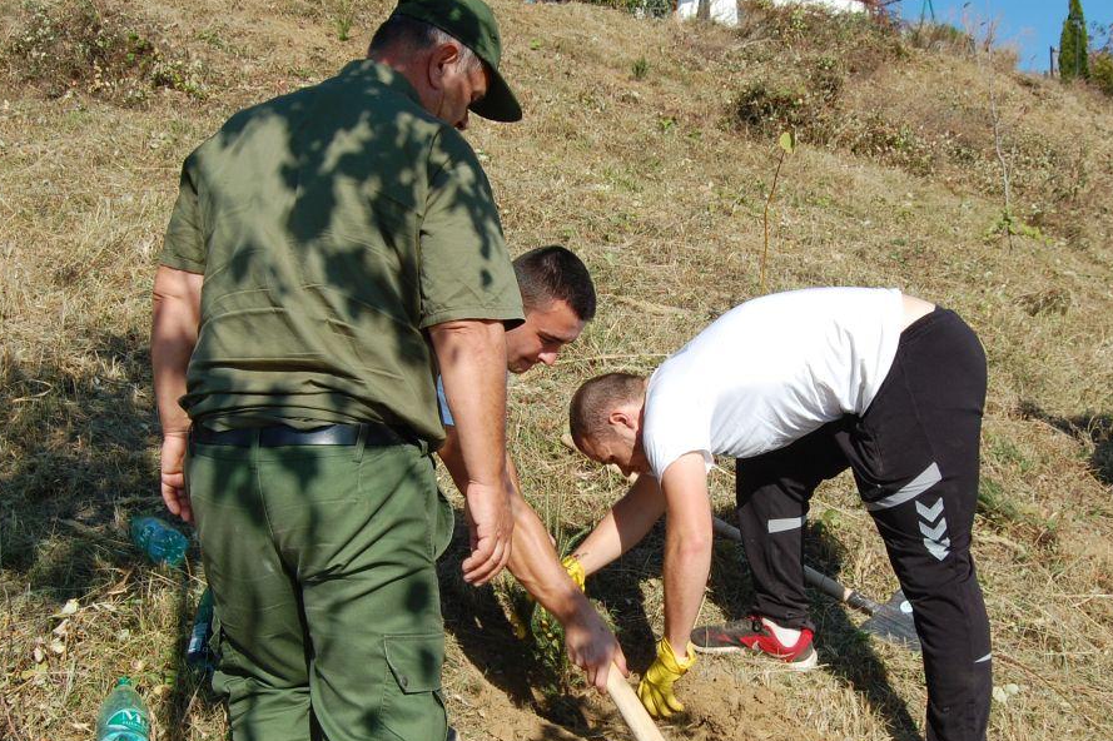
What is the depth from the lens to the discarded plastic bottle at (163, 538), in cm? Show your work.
Opposite edges: (130, 522), (187, 557)
Real size across the view ~ 22.2 cm
Size in the image = sqrt((187 - 130)**2 + (557 - 522)**2) = 67 px
Focal length ~ 1030 px
Depth = focal length * real size / size in the image = 1030 * 22.2 / 67 = 341.3 cm
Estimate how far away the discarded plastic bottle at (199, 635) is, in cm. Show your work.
Opposite edges: (208, 587), (208, 673)
Real size across the view ~ 25.8 cm
Size in the image = 673 - 587 = 86 px
Depth = focal length * real size / size in the image = 1030 * 25.8 / 86 = 309.0 cm
